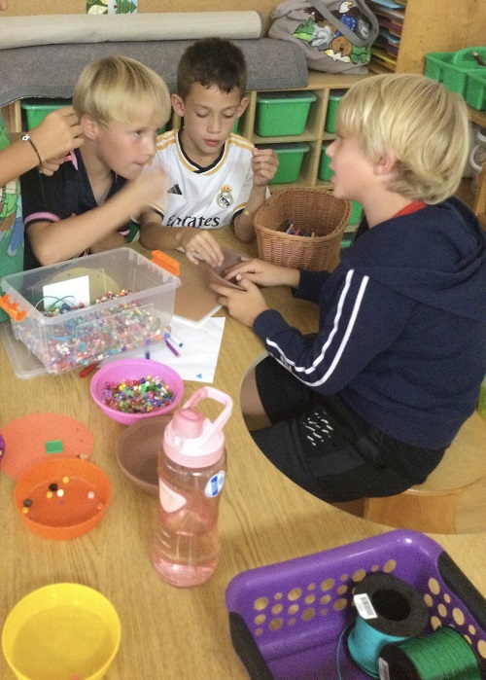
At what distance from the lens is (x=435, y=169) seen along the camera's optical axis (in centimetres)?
115

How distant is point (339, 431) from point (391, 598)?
0.58 meters

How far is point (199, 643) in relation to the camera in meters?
0.75

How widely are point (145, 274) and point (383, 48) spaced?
2300 mm

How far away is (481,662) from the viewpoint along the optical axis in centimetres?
71

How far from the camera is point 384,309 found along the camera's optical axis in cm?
112

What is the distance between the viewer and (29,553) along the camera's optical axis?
0.83 m

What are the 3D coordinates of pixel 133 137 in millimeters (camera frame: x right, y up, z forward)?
(-249, 460, 1475)

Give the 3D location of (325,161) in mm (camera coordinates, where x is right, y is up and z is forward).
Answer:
(401, 872, 3160)

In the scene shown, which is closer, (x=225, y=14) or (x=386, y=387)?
(x=386, y=387)

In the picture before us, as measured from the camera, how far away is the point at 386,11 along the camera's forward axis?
9.79ft

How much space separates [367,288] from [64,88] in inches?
71.4

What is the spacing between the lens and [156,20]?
103 inches

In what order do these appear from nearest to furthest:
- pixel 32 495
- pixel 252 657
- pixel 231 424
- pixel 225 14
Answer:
pixel 252 657, pixel 32 495, pixel 231 424, pixel 225 14

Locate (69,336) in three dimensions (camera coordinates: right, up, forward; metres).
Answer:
(-0.30, 0.01, 1.14)

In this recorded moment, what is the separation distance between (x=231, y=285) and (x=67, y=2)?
6.42 ft

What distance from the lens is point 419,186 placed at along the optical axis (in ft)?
3.87

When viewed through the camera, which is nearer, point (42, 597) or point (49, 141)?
point (42, 597)

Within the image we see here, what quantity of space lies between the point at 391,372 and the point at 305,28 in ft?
7.21

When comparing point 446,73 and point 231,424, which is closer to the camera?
point 231,424

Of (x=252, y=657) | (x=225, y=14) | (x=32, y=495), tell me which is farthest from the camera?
(x=225, y=14)

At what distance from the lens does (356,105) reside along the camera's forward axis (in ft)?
3.85

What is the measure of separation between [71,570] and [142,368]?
0.42 m
